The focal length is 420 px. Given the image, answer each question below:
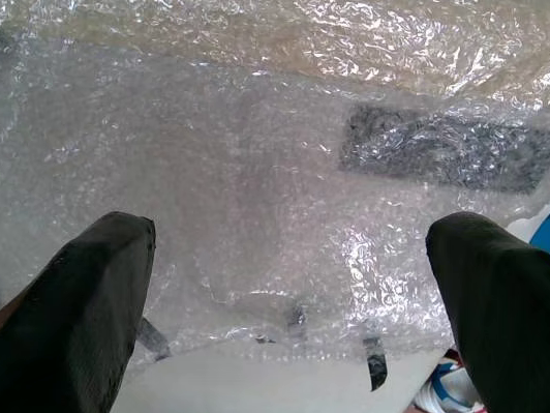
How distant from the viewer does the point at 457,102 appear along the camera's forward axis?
249mm

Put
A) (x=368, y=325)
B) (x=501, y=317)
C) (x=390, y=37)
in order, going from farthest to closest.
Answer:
(x=368, y=325), (x=390, y=37), (x=501, y=317)

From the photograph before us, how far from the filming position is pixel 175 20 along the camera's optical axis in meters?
0.232

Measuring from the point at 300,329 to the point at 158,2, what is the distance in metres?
0.249

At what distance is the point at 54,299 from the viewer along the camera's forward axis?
6.1cm

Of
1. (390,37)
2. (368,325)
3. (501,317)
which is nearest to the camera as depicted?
(501,317)

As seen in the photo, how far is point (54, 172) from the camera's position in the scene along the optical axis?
0.282 meters

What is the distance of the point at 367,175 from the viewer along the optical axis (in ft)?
0.894

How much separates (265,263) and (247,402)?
0.217 metres

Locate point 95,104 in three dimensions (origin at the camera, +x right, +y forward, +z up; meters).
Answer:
(-0.112, 0.258, 0.064)

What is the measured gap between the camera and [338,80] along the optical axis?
0.243 meters

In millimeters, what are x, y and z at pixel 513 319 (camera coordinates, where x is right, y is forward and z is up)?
(39, 71, -18)

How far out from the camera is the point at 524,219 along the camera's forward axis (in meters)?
0.298

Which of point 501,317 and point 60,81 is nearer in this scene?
point 501,317

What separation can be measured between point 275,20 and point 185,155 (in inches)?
3.89

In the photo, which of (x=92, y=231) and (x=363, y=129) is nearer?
(x=92, y=231)

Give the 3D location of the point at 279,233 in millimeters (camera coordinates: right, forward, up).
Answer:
(3, 295, -19)

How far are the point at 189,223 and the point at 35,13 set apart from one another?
157 mm

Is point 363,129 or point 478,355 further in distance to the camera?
point 363,129

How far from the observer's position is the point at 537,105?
0.824ft

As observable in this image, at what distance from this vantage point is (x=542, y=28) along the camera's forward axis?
234 millimetres

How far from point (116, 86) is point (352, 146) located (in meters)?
0.149

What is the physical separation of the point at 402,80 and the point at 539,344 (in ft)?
0.668
